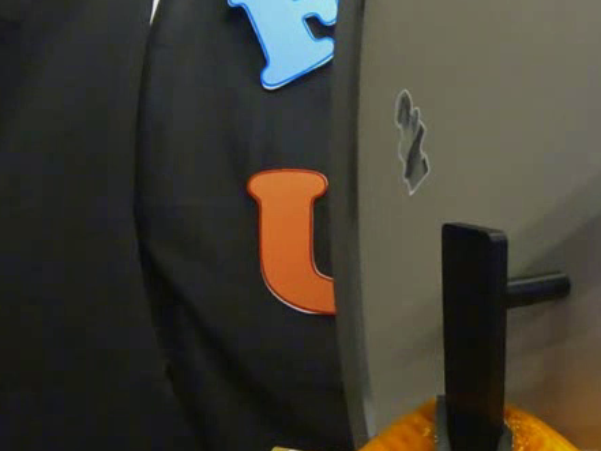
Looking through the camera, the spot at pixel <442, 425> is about 11.8 cm away.
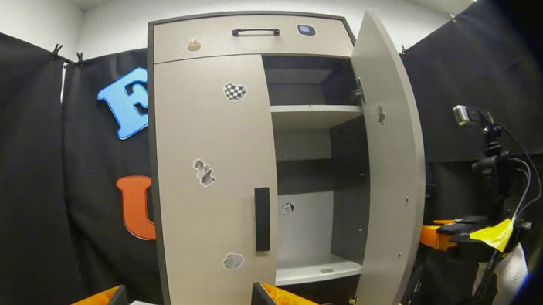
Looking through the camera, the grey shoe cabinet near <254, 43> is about 53.6 cm away.
